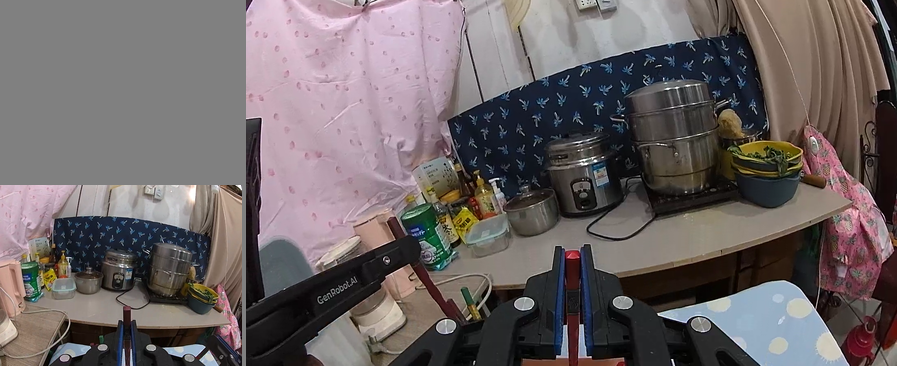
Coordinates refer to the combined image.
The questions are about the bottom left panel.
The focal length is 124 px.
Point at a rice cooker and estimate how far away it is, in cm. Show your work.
Location: (120, 269)
Opposite edges: (101, 268), (135, 272)
Apparent size = √((135 − 101)² + (272 − 268)²) = 34 px
True size ≈ 23.0 cm
Depth = focal length × true size / apparent size = 124 × 23.0 / 34 = 83.9 cm
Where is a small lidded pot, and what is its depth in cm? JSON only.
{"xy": [88, 280], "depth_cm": 71.6}
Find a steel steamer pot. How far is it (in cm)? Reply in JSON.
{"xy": [169, 271], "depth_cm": 69.1}
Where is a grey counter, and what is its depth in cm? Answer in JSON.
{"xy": [147, 314], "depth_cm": 65.6}
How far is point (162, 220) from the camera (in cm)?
99.1
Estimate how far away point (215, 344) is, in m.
0.118
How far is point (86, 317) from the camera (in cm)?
55.6
